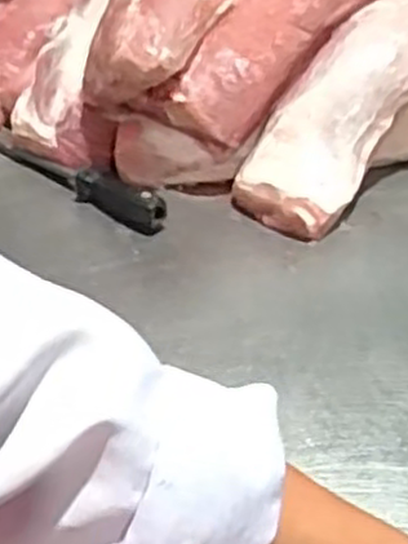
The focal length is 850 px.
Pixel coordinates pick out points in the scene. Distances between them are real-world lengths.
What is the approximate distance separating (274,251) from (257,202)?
0.063 meters

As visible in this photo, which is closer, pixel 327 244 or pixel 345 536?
pixel 345 536

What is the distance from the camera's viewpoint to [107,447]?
1.050ft

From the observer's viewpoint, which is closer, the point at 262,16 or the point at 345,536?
the point at 345,536

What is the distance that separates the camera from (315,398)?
0.723m

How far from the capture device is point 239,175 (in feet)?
3.259

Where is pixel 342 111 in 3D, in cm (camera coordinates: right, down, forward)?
(15.4, -17.5, 95.7)

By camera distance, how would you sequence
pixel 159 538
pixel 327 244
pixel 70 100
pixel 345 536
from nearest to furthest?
pixel 159 538
pixel 345 536
pixel 327 244
pixel 70 100

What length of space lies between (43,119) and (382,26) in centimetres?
41.1

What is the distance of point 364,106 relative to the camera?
95.6 cm

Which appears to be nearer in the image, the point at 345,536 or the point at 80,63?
the point at 345,536

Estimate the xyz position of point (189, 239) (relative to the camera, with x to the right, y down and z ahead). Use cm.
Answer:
(-1.6, -3.5, 97.9)

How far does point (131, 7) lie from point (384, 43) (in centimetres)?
28.4

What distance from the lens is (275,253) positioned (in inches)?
36.63

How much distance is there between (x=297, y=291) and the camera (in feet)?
2.851

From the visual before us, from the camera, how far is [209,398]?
13.97 inches

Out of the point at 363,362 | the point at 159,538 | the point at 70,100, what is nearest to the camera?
the point at 159,538

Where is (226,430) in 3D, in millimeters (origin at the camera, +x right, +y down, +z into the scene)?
(9, 65, 343)

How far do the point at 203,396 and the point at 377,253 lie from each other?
0.585 m

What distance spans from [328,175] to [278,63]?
0.472 feet

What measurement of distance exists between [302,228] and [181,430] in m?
0.618

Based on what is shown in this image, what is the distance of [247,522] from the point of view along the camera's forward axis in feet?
1.074

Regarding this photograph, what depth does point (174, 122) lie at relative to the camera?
1.007 metres
